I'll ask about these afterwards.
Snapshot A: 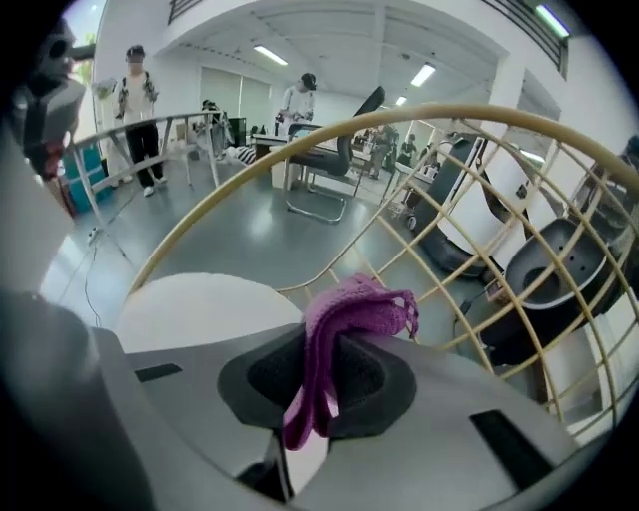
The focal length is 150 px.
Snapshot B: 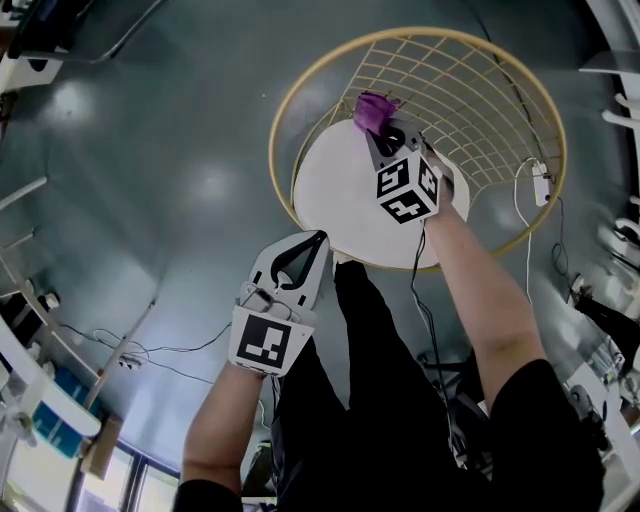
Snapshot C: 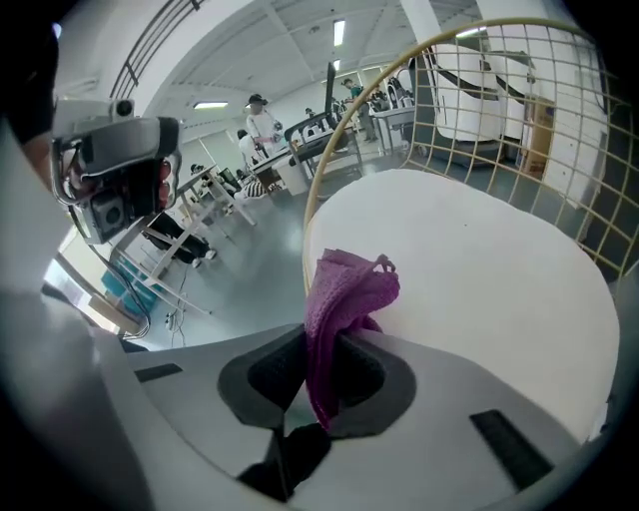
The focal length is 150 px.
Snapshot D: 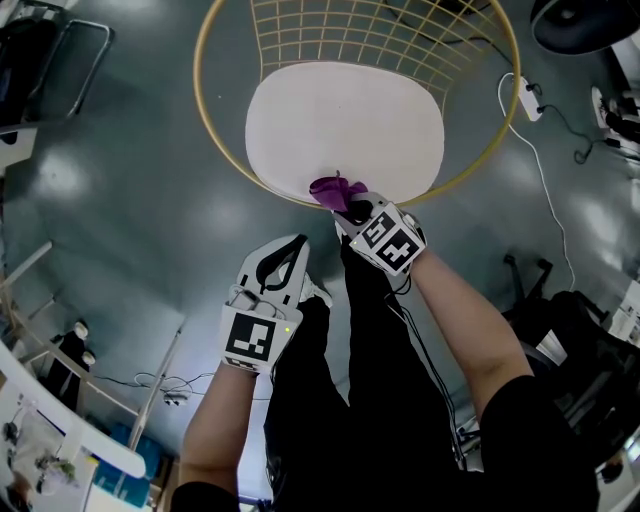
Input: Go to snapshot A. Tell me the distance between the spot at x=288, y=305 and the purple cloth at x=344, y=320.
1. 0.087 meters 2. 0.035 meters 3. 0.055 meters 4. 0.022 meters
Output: 1
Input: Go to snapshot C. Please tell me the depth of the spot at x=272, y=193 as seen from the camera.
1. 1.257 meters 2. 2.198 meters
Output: 2
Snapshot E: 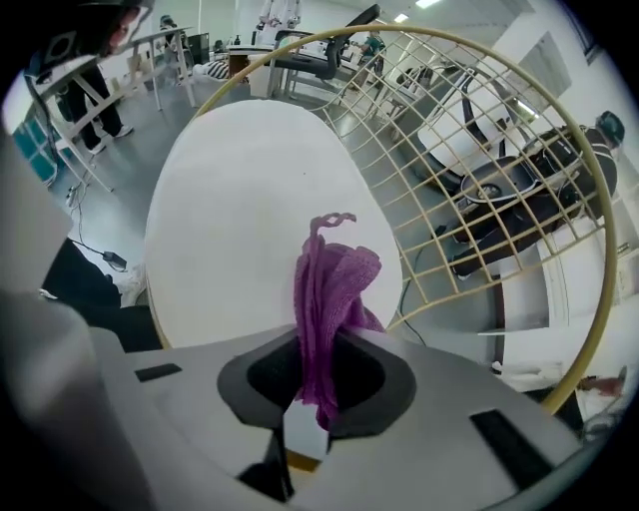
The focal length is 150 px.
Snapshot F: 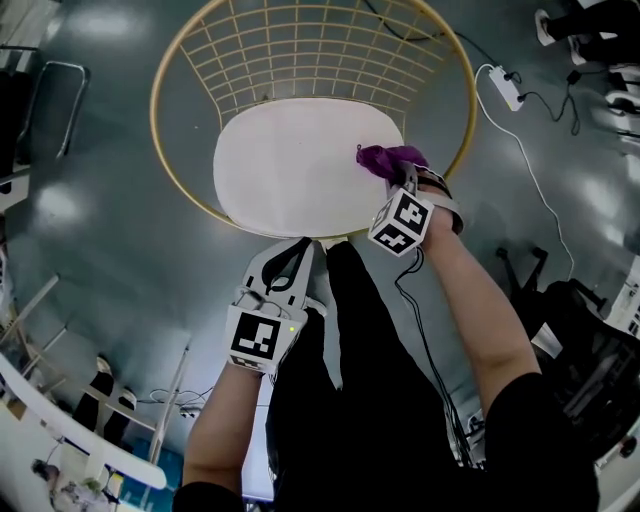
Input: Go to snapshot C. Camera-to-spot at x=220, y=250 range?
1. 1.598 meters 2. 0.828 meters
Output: 1
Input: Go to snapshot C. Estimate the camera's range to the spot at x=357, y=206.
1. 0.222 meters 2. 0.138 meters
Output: 1
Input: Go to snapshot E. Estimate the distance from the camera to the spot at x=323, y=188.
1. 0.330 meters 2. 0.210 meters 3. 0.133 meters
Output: 2
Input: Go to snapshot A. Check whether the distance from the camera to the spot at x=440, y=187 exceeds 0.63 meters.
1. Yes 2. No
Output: 1
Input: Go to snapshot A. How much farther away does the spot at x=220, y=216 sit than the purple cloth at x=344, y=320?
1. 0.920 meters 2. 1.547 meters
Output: 1
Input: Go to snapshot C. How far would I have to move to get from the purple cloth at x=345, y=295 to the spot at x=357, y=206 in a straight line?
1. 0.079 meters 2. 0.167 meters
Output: 2
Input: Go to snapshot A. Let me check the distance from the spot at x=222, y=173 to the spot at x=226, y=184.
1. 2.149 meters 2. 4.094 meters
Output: 1
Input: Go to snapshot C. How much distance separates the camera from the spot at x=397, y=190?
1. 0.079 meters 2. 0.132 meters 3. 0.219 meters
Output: 3
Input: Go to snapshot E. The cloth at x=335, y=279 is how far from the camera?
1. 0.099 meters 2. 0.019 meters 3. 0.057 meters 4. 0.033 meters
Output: 1
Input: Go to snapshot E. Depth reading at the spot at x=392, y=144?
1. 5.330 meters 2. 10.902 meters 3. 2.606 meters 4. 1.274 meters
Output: 4
